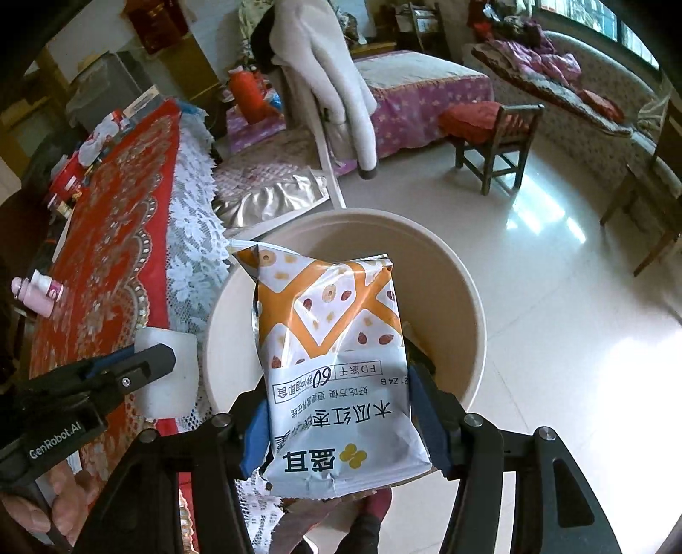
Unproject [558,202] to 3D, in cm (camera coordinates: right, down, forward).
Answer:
(115.4, -54.0, 97.3)

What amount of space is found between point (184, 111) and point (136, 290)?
868mm

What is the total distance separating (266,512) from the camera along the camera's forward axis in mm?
211

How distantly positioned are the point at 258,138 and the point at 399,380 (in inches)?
47.66

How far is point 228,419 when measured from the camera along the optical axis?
76mm

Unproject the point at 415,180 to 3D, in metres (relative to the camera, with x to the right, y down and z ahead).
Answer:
(0.369, -0.620, 1.192)

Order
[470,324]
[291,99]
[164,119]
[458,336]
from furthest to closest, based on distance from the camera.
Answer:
[291,99], [164,119], [458,336], [470,324]

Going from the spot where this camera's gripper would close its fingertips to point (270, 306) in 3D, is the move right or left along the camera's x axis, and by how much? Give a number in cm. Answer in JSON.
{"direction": "left", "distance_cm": 2.8}

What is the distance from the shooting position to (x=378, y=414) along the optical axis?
0.325 ft

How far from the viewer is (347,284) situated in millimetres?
111

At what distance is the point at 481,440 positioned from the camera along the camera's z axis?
2.48 inches

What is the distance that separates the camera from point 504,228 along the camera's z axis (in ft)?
3.23

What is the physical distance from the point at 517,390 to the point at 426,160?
1208 millimetres

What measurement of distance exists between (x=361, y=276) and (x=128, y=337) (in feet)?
0.88

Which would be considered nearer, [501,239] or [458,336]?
[458,336]

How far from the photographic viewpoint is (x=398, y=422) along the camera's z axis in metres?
0.10

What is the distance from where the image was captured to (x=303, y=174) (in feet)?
2.33

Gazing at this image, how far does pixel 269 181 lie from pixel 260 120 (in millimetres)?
621

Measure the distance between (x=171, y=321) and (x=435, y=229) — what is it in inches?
41.30

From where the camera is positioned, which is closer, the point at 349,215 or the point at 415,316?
the point at 349,215

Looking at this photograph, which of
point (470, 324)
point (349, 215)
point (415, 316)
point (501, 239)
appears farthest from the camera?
point (501, 239)

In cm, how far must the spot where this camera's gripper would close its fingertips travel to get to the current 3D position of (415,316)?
27.1

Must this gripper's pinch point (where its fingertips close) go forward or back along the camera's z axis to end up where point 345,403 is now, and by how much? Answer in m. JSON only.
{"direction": "back", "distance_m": 0.029}

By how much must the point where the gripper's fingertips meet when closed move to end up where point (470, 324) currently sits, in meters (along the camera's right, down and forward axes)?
(0.104, -0.019, 0.069)

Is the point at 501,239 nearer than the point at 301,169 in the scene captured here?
No

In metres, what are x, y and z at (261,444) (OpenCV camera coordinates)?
(-0.028, 0.049, 0.078)

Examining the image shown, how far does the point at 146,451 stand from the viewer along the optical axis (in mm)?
54
